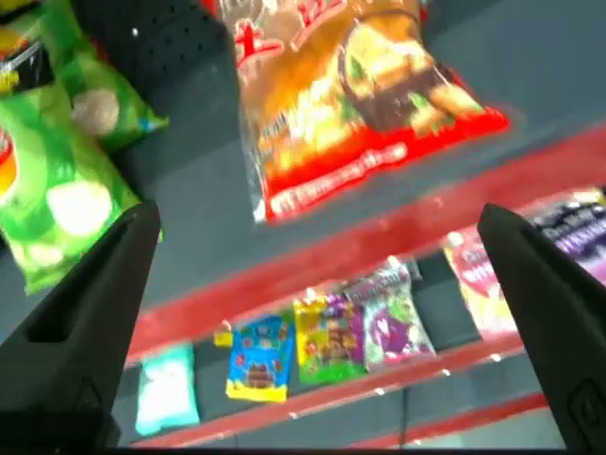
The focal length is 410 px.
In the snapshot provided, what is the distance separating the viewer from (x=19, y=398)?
6.4 centimetres

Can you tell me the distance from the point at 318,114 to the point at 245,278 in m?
0.127

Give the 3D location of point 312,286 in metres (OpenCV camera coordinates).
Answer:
(0.007, 0.044, 0.307)

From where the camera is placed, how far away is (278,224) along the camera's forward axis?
1.019ft

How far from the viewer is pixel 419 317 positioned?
0.638m

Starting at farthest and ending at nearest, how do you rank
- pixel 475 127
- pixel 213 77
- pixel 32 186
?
pixel 213 77, pixel 32 186, pixel 475 127

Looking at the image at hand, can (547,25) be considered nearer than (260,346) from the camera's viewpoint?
Yes

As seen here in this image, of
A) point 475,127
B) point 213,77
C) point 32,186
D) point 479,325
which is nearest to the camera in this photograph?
point 475,127

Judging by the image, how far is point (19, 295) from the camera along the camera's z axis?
410 millimetres

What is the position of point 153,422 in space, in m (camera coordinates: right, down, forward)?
(-0.256, 0.335, 0.699)

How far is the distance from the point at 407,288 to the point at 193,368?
410 mm

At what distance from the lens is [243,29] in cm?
30.9

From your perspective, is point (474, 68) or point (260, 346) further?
point (260, 346)

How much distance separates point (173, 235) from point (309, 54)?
18.4cm

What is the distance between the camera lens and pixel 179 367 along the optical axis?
0.729 m

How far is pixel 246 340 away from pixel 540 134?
0.563 meters

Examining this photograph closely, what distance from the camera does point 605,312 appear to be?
0.291 feet

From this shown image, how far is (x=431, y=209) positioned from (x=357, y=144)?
6.3cm

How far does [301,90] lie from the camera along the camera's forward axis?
0.926ft

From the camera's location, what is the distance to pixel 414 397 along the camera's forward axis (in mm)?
937

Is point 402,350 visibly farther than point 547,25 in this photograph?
Yes

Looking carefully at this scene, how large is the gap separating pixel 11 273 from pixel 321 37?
1.305 ft

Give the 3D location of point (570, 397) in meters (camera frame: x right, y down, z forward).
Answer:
(0.057, 0.036, 0.090)
